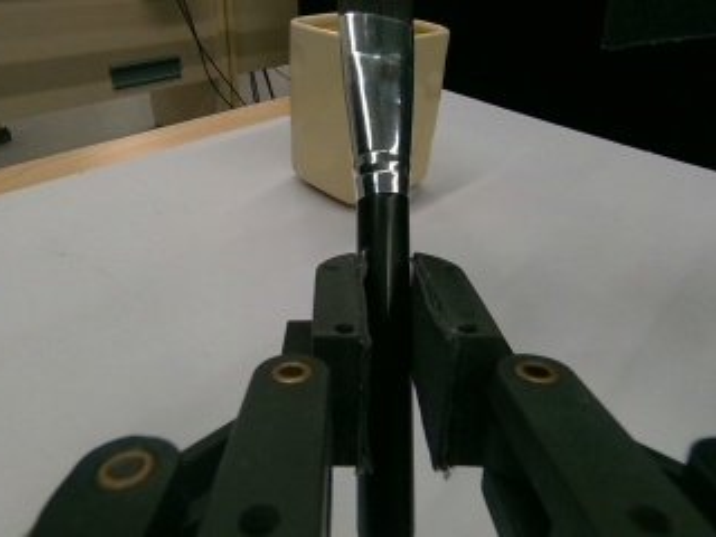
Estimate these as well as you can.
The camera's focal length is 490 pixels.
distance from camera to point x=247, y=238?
11.8 inches

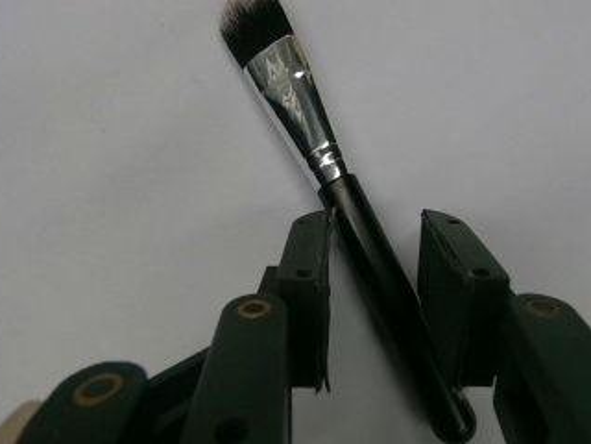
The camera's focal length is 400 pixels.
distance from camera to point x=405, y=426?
4.2 inches

